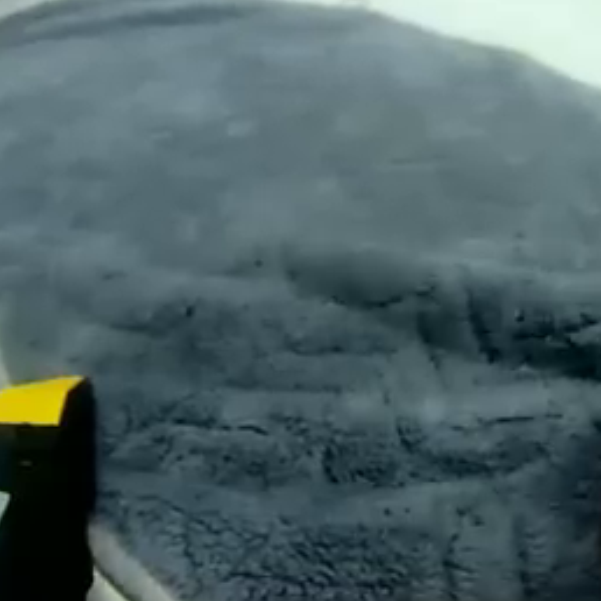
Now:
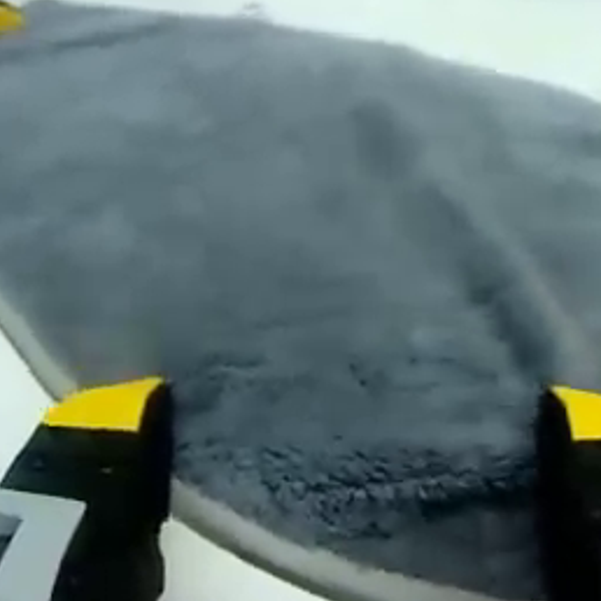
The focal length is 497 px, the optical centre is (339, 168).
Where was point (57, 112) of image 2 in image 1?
[104, 94]
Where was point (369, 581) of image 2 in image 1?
out of view
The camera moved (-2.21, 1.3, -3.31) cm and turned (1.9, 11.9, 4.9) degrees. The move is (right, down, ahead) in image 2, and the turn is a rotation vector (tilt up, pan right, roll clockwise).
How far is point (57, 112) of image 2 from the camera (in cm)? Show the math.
Match in image 1: (104, 94)
Lens distortion: too large to triangulate
Depth by eye: about 27.3 cm
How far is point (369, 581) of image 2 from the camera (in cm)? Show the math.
Match in image 1: out of view, so can't triangulate
Depth by eye: about 8.2 cm
